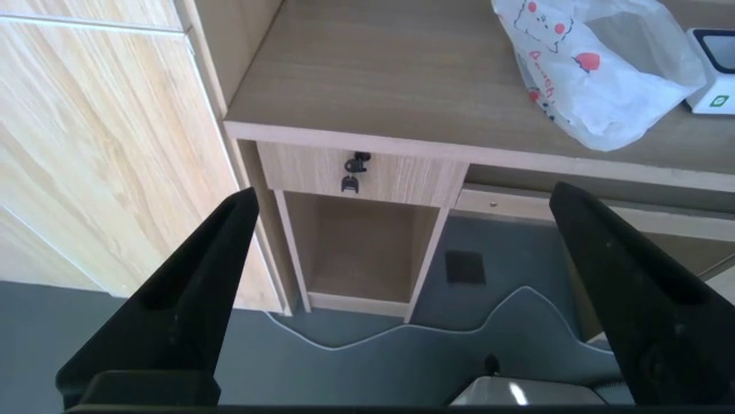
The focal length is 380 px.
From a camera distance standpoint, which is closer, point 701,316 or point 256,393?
point 701,316

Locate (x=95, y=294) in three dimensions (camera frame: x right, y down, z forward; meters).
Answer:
(-0.713, 0.209, 1.010)

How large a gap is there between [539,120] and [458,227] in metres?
0.705

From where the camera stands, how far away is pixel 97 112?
0.456 m

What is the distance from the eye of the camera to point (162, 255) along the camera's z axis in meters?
0.733

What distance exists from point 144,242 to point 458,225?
84.2 centimetres

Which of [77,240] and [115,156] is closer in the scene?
[115,156]

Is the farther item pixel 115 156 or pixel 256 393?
pixel 256 393

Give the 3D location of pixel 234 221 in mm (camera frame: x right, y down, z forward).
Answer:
(-38, 2, 110)

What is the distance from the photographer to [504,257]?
3.690 ft

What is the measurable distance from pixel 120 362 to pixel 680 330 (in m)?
0.110

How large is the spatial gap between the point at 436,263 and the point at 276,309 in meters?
0.473

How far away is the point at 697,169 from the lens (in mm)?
448

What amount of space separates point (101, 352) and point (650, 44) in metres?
0.672

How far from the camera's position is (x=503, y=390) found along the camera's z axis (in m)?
0.748

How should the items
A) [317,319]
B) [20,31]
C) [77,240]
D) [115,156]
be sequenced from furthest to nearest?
1. [317,319]
2. [77,240]
3. [115,156]
4. [20,31]

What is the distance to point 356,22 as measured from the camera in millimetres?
603

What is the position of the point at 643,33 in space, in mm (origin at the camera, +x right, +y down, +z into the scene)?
(391, -255, 526)

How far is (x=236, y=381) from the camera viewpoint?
2.978 feet

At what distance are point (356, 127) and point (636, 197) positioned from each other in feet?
1.362

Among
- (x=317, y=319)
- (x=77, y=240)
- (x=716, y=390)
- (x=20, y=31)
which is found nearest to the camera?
(x=716, y=390)

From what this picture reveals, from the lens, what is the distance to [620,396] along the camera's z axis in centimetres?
92.9

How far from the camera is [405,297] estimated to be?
914mm
